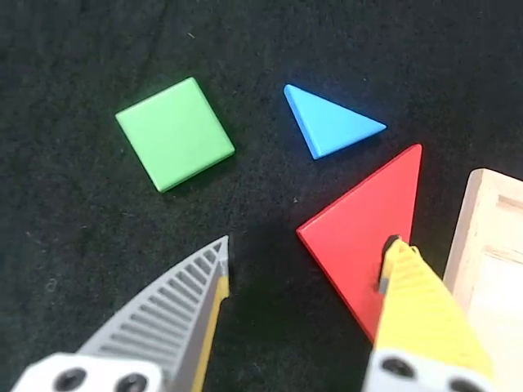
Pulling the green square toward the side edge of the photo it's farthest from: right or left?

right

After a 90-degree counterclockwise rotation of the image, is the blue triangle at [333, 124] positioned above or below the green square?

above

Trimming the image upward from its lower edge, which of the blue triangle at [333, 124] or the red triangle at [363, 237] is the last to be trimmed off?

the blue triangle

If your eyes travel up the frame, which of the green square or the red triangle at [363, 237] is the final one they meet?

the green square

For the red triangle at [363, 237] to come early in a sideways sweep across the picture, which side should the sweep start on, right or left?

right

